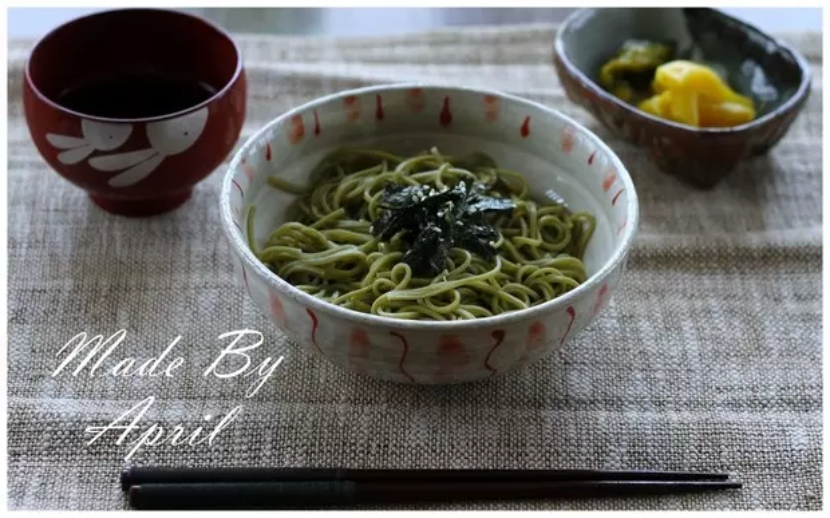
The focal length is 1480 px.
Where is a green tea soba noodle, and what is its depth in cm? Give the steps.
Pixel: (425, 237)
Endpoints: (248, 224), (583, 248)
Apparent size = sqrt((583 - 248)^2 + (248 - 224)^2) = 336 px
Physical size: about 14.1 cm
Depth = focal length * physical size / apparent size = 1480 * 14.1 / 336 = 62.1 cm
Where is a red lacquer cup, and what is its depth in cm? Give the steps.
Pixel: (149, 141)
Endpoints: (26, 111), (242, 103)
Apparent size = sqrt((242 - 26)^2 + (111 - 103)^2) = 216 px
Physical size: about 9.8 cm
Depth = focal length * physical size / apparent size = 1480 * 9.8 / 216 = 67.1 cm
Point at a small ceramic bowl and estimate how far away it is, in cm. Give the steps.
Pixel: (418, 133)
Endpoints: (221, 213), (635, 229)
Apparent size = sqrt((635 - 221)^2 + (229 - 213)^2) = 414 px
Physical size: about 17.7 cm
Depth = focal length * physical size / apparent size = 1480 * 17.7 / 414 = 63.3 cm
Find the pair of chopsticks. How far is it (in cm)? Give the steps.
Pixel: (394, 483)
Endpoints: (126, 489), (736, 483)
Apparent size = sqrt((736 - 126)^2 + (489 - 483)^2) = 610 px
Physical size: about 23.8 cm
Depth = focal length * physical size / apparent size = 1480 * 23.8 / 610 = 57.7 cm
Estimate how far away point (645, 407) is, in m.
0.62
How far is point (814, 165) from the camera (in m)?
0.75
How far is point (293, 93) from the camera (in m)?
0.78
